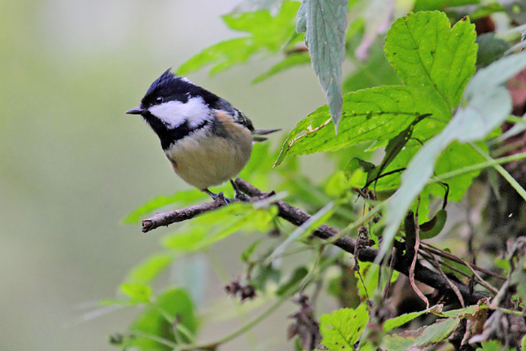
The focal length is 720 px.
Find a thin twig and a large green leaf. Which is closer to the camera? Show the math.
Thin twig: at (322, 233), depth ≈ 48.4 cm
Large green leaf: at (460, 129), depth ≈ 33.8 cm
Compare the depths: 33.8 < 48.4
Answer: large green leaf
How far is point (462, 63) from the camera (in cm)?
46.9
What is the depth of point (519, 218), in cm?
65.3
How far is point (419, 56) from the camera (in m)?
0.471
